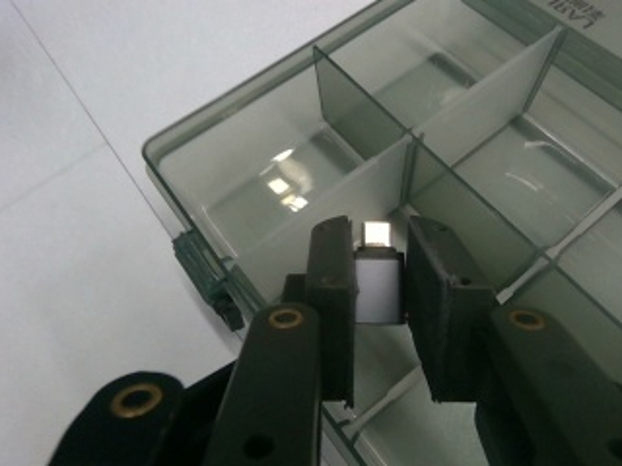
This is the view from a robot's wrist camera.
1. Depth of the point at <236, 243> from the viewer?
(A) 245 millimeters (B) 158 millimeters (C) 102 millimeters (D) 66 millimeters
B
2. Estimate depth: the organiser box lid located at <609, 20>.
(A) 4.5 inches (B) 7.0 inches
B
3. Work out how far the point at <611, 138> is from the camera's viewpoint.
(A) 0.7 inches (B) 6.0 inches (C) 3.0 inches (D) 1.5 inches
B
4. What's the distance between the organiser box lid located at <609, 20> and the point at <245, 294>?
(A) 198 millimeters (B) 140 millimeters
A
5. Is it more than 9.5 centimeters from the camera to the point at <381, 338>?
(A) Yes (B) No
A
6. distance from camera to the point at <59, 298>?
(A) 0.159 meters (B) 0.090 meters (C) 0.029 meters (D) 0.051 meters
A
